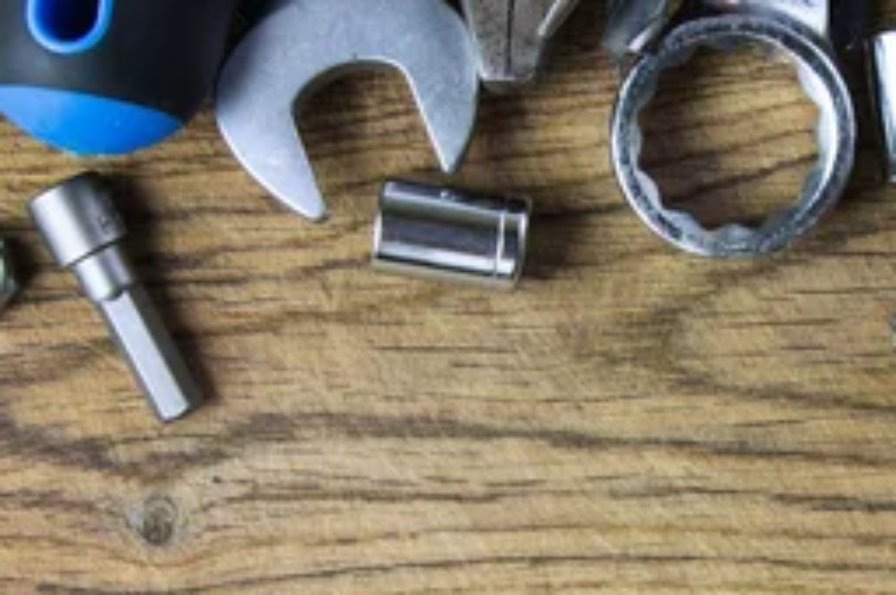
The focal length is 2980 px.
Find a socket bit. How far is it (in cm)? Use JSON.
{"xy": [113, 288], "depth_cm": 43.5}
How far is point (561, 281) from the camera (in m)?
0.445
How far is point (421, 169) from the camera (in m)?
0.445
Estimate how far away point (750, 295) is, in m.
0.445
